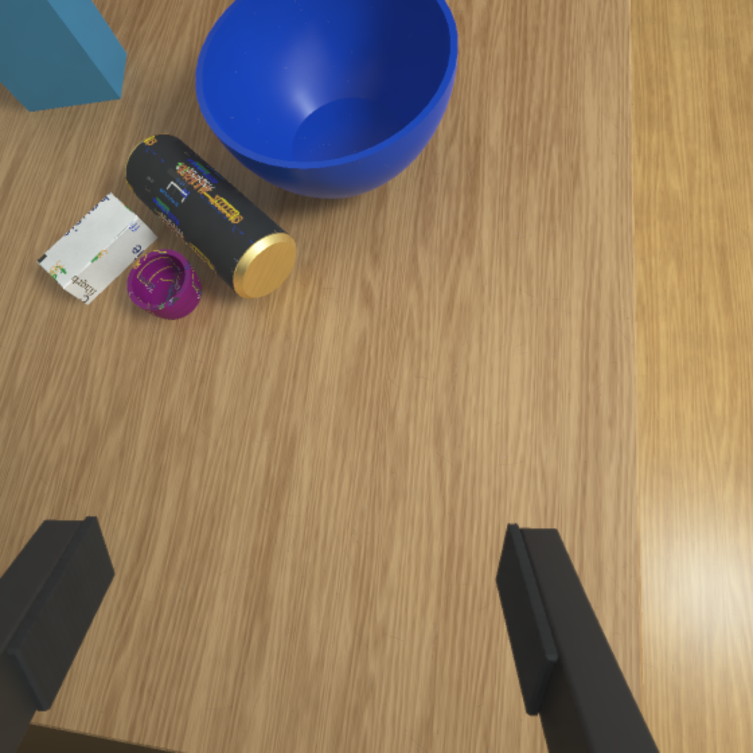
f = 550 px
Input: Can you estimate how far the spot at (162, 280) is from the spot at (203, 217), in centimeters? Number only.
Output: 7.4
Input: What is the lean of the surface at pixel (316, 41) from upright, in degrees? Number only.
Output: 29
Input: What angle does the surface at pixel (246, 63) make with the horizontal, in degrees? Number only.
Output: 70
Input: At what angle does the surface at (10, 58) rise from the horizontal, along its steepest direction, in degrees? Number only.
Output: 90
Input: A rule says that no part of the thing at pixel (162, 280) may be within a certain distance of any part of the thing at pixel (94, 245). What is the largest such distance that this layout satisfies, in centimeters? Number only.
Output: 2.5
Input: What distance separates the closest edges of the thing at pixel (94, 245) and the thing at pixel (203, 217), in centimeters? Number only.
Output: 1.0
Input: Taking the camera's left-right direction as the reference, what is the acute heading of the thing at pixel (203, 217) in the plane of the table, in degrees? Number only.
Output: 45
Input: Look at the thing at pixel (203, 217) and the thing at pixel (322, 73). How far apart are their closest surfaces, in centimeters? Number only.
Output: 1.7
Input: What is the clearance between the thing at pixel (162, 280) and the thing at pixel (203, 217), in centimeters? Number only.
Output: 0.7
